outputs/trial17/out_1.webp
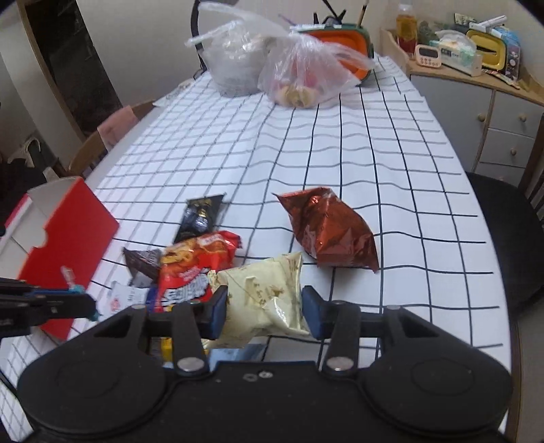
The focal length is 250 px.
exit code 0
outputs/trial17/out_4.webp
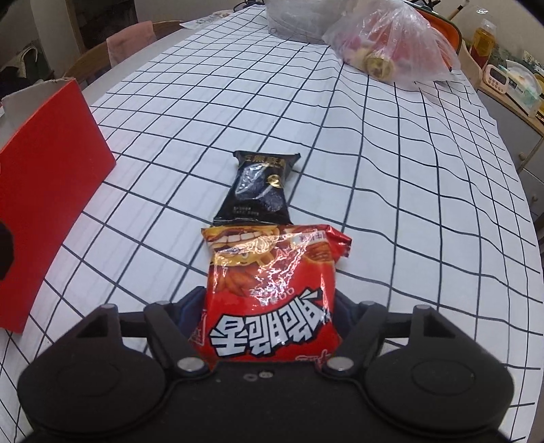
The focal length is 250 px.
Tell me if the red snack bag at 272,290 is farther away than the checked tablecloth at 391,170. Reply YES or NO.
NO
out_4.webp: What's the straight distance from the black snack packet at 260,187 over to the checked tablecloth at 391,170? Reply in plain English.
The distance from the black snack packet at 260,187 to the checked tablecloth at 391,170 is 13.9 centimetres.
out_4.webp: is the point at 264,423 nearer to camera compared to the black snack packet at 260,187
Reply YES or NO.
YES
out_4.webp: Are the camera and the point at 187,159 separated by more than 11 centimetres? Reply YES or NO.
YES
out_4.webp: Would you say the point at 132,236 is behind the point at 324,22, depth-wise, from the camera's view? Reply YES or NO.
NO
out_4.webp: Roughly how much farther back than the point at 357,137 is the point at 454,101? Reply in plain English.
The point at 454,101 is farther from the camera than the point at 357,137 by 9.1 centimetres.
